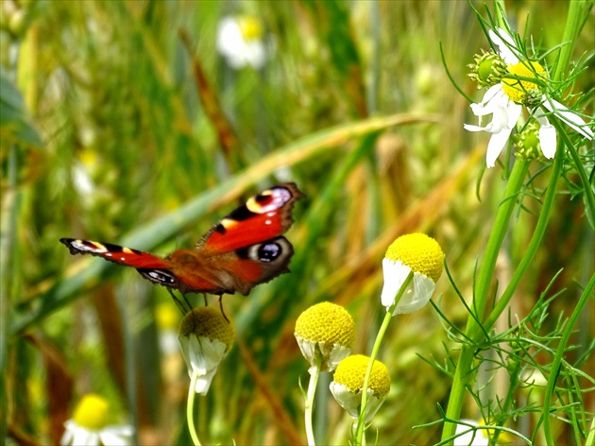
Estimate the chamomile flower near (205, 344)'s real width, not how big it looks in the image. Measure in centimetres. Leave out the unit. Answer: 1.1
Measure the chamomile flower near (205, 344) for me, longest side. Measure in centimetres. Leave out the unit. Answer: 1.8
Checking: how far is the chamomile flower near (205, 344) from my camera right now, in centimetres? Leave out the unit. Answer: 30.3
how long is the thing, the round yellow disc floret near (327, 325)
Measure in centimetres. Leave out the unit. Answer: 1.2
Give me the range from the camera to the flower stem near (482, 296). Measure in centimetres. Leave out the unit. Answer: 29.2
Work out how far the flower stem near (482, 296) is from the round yellow disc floret near (327, 325). Measure in centimetres. Leave out the unit. Answer: 3.1
